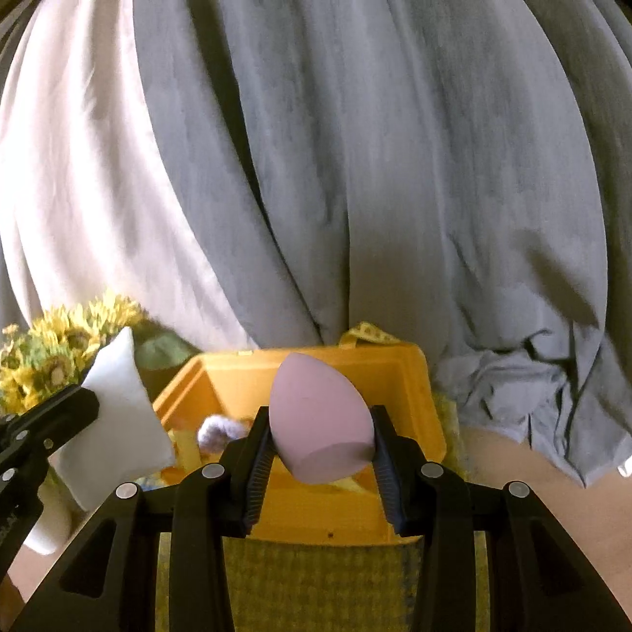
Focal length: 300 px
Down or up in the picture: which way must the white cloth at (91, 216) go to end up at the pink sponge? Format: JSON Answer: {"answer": "down"}
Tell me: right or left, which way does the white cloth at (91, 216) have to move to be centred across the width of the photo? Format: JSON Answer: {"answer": "right"}
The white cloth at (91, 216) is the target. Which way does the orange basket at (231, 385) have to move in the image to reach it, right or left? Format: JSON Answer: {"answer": "left"}
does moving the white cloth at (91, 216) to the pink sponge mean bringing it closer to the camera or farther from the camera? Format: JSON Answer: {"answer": "closer"}
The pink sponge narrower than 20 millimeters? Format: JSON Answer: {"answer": false}
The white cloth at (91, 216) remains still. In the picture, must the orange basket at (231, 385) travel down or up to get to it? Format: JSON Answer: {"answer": "up"}
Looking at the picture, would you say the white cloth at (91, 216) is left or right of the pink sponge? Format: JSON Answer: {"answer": "left"}
